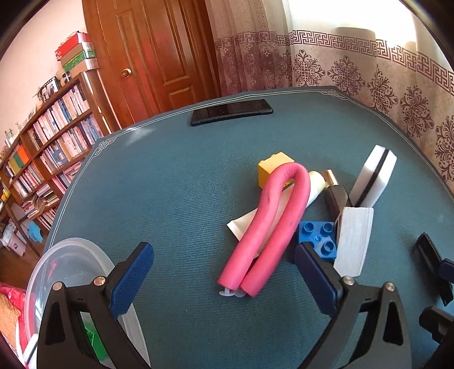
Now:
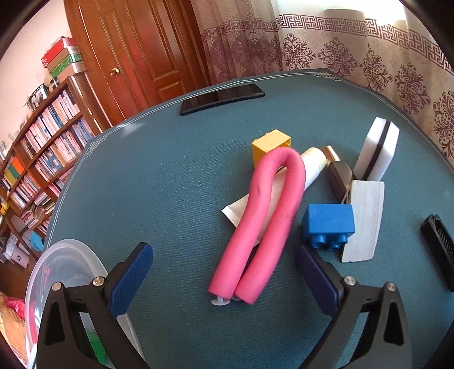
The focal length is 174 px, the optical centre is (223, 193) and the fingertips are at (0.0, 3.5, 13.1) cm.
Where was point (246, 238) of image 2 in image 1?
[254, 240]
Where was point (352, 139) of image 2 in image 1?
[352, 163]
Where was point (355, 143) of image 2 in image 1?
[354, 166]
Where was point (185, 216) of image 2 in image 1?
[193, 226]
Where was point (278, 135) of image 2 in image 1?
[283, 158]
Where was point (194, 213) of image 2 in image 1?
[201, 224]
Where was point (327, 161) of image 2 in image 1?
[326, 185]
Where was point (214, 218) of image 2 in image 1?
[219, 231]
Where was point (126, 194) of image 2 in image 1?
[135, 199]
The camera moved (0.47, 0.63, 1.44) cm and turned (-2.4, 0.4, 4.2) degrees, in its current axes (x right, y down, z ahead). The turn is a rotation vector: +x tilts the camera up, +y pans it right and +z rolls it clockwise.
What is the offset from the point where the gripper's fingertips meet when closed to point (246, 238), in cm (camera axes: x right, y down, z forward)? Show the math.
Match in image 1: (254, 240)
Lens distortion: small
Without the rotation = (254, 240) rotated by (2.4, -0.4, -4.2) degrees = (255, 230)
Parallax in x = 255 - 246 = 9 px, too small to triangulate
Estimated depth: about 10.3 cm
Right of the camera = (x - centre x) * depth / focal length = (246 - 223) * 10.3 / 174 = 1.4 cm
Down from the camera = (y - centre y) * depth / focal length = (238 - 193) * 10.3 / 174 = 2.7 cm
From the fingertips = (right, down, depth) - fingertips = (1.4, 2.7, 10.3) - (0.0, 3.5, 13.1) = (1.4, -0.8, -2.8) cm
Would closing now pinch that exact spot? maybe
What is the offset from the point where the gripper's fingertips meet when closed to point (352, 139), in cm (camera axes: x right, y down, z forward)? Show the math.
Match in image 1: (352, 163)
Lens distortion: too large to triangulate
Estimated depth: about 16.6 cm
Right of the camera: about 16.0 cm
Down from the camera: about -6.7 cm
From the fingertips = (right, down, depth) - fingertips = (16.0, -6.7, 16.6) - (0.0, 3.5, 13.1) = (16.0, -10.2, 3.5) cm
Would closing now pinch that exact spot? no
